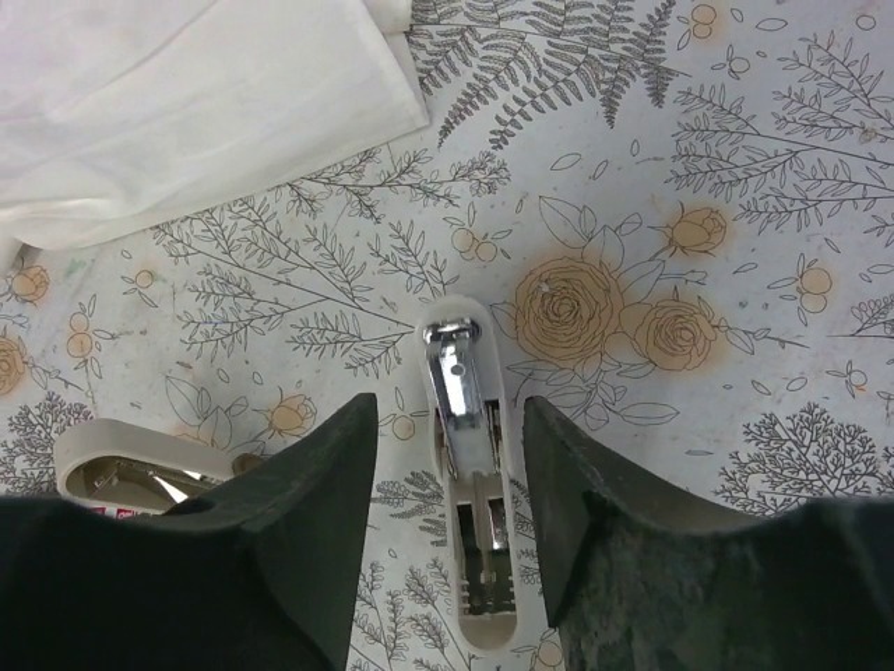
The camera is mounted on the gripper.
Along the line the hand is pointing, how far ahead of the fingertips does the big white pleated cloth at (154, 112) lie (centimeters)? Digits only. 11.8
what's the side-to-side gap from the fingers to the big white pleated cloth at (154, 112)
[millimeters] left 113
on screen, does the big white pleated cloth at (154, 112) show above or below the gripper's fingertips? above
